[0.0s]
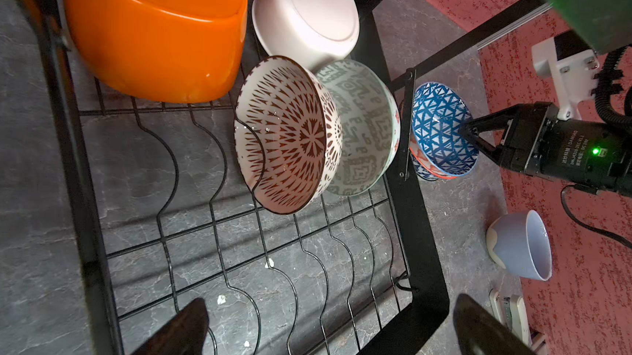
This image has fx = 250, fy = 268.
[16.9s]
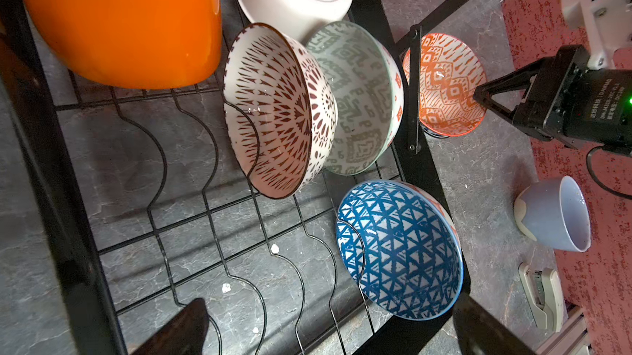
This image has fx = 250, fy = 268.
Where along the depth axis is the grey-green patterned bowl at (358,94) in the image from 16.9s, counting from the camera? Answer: The grey-green patterned bowl at (358,94) in the image from 16.9s appears at a camera distance of 25.2 centimetres.
